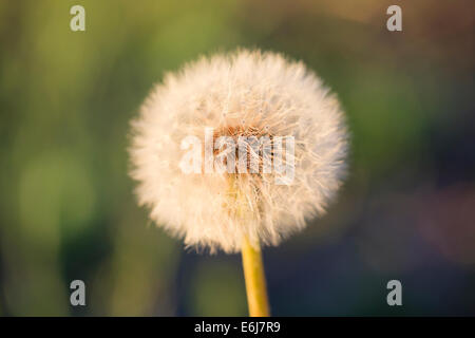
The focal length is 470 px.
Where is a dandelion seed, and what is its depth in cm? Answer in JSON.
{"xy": [238, 192], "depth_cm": 9.0}
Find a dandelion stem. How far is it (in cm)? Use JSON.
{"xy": [254, 280], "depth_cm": 9.2}
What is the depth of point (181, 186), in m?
0.10
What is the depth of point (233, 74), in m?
0.10
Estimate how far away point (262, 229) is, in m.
0.09
